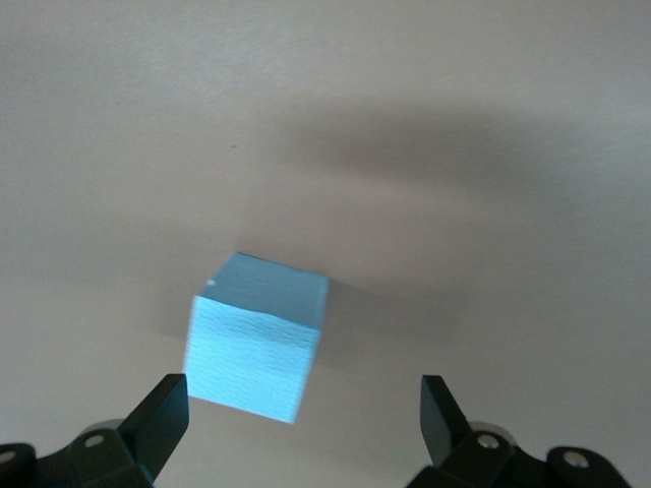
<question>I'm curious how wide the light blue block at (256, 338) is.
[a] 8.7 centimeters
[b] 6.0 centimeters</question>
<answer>b</answer>
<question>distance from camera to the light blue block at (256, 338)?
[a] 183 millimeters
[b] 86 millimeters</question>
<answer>a</answer>
